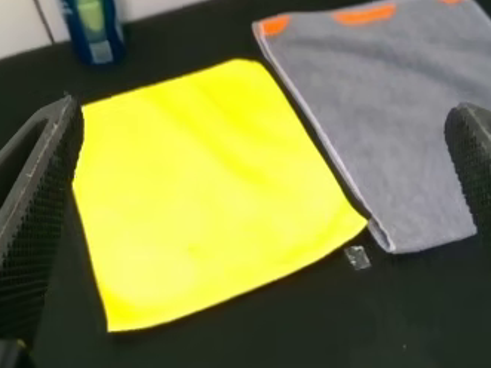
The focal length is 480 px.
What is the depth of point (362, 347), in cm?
47.4
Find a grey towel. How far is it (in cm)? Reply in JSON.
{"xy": [380, 61], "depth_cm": 65.3}
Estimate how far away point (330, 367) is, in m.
0.464
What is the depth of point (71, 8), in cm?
52.9
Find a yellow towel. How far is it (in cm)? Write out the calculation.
Location: (215, 208)
Endpoints: (83, 226), (318, 154)
Span in the image = sqrt((318 - 83)^2 + (226 - 154)^2) = 246 px
Physical span: about 28.4 cm
Depth = focal length * physical span / span in the image = 480 * 28.4 / 246 = 55.4 cm
